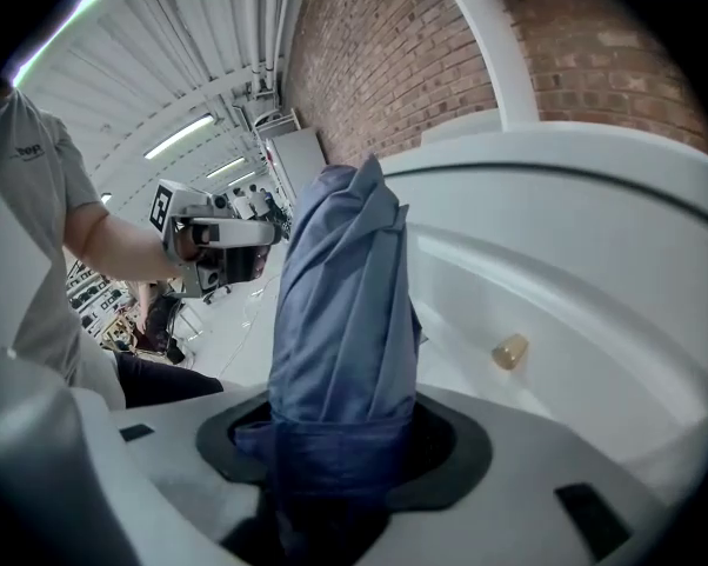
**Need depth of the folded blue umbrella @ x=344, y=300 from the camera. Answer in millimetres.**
Around 83 millimetres

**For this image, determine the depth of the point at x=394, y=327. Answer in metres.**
Around 0.084 metres

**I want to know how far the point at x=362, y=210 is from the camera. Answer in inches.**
Around 3.7 inches

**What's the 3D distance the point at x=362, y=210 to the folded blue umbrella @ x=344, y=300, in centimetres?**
Around 5.1 centimetres

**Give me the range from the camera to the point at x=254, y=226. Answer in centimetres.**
Around 17.2 centimetres

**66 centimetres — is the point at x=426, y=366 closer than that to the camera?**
Yes

